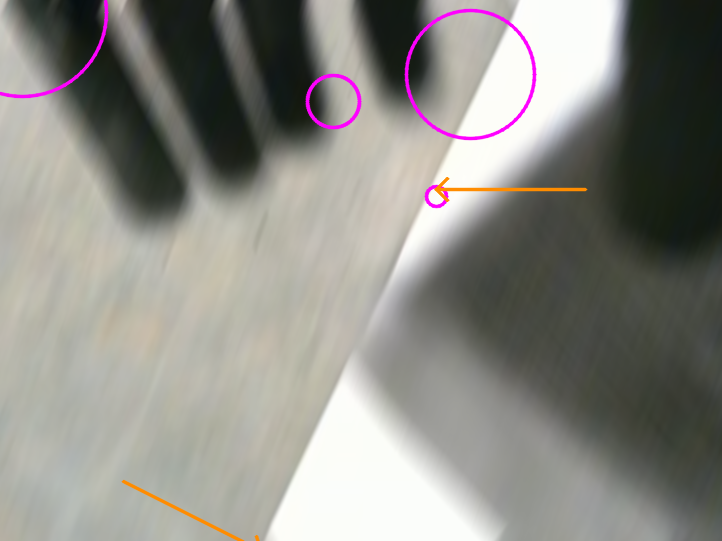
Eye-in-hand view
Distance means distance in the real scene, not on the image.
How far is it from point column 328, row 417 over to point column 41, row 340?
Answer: ~20.3 centimetres.
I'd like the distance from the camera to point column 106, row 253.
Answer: ~49.3 centimetres.
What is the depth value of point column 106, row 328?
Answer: ~49.6 centimetres.
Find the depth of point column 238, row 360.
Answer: ~51.7 centimetres.
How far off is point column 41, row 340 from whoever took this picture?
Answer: ~48.8 centimetres.
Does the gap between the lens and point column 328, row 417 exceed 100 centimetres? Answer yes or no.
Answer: No.
